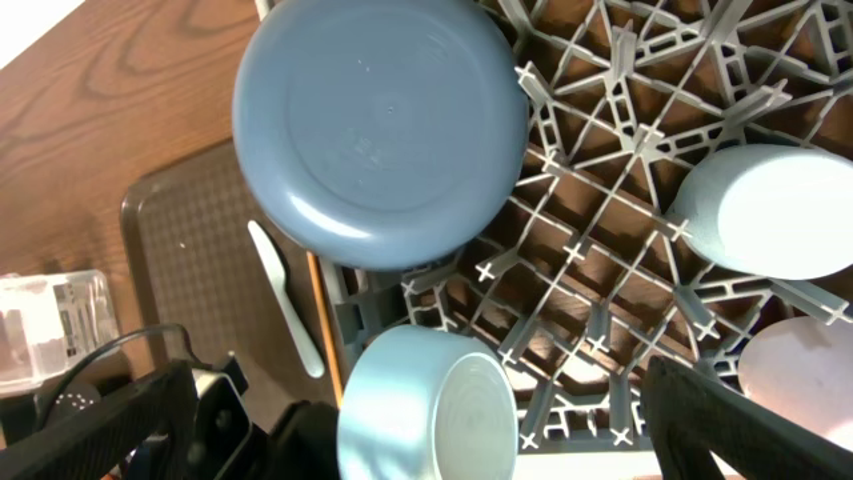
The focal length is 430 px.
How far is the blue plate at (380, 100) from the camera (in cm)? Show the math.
Real size ≈ 17.5 cm
Edges: (235, 134), (525, 134)
Apparent size = 525 - 235 = 290 px
Distance = focal length * real size / apparent size = 430 * 17.5 / 290 = 25.9 cm
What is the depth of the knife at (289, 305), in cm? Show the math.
Real size ≈ 17.0 cm
Edges: (255, 221), (318, 377)
Apparent size = sqrt((318 - 255)^2 + (377 - 221)^2) = 168 px
Distance = focal length * real size / apparent size = 430 * 17.0 / 168 = 43.5 cm
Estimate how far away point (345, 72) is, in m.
0.24
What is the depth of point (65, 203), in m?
0.59
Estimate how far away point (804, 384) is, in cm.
21.9
